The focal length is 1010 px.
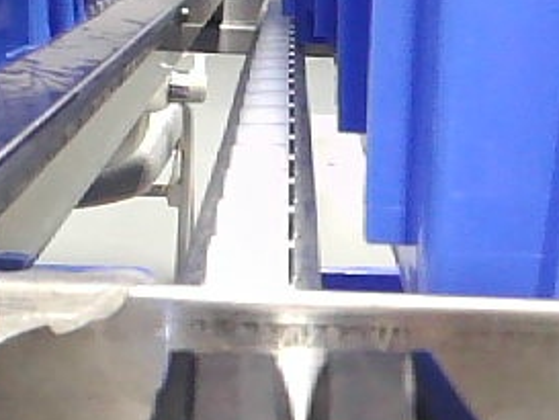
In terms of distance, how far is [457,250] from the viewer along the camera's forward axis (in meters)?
0.213

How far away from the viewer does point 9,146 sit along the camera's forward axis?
0.343 metres

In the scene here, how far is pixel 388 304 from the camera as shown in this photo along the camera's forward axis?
19.9 centimetres

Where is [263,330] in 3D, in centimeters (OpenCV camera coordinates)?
(-0.3, 2.4, 19.9)

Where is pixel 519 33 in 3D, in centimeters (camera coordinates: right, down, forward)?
(4.7, -3.5, 19.8)

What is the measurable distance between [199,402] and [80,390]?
0.341ft

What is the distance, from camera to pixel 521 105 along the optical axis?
0.202 m

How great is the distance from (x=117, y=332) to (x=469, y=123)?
0.267ft

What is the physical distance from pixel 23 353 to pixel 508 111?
0.106m

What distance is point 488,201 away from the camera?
21.0 cm

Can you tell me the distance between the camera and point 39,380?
194mm

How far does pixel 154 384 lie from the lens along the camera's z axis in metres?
0.198

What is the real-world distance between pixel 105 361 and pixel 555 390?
0.087 meters

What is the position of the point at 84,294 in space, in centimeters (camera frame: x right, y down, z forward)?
(-3.7, 1.6, 19.5)

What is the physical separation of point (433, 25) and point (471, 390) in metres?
0.074

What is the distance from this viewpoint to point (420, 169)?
0.226 meters

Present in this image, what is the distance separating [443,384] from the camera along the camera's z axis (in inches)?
4.04
